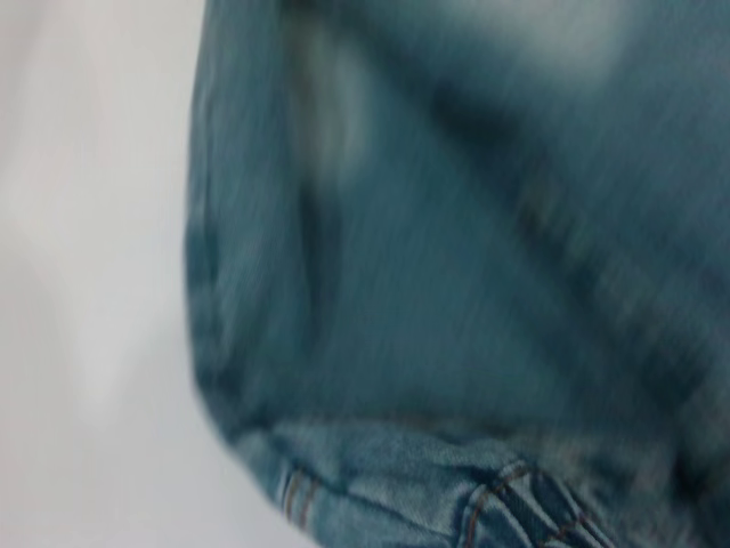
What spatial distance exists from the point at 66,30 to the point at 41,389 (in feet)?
0.794

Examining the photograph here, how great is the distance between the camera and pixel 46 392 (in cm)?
33.7

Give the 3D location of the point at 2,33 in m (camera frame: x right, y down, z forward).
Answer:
(-0.246, -0.161, 0.462)

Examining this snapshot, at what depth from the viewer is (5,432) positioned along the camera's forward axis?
0.333 m

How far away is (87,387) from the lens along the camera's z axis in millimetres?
333

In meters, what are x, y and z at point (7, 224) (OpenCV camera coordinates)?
(-0.199, -0.028, 0.379)

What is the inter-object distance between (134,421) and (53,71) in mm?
240

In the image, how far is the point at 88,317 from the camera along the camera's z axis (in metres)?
0.347

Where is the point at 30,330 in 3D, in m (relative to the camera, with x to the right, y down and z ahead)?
(-0.173, 0.028, 0.352)

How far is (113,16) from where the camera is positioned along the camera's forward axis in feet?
1.450

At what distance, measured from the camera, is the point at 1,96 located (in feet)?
1.417

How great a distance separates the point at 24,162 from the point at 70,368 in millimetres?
135

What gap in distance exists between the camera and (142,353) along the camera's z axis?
0.333 meters

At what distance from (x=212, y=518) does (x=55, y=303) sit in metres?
0.143

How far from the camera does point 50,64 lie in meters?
0.436

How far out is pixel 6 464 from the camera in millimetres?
326

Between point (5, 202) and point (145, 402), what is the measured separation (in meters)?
0.154

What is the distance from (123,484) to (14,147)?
21.7 centimetres
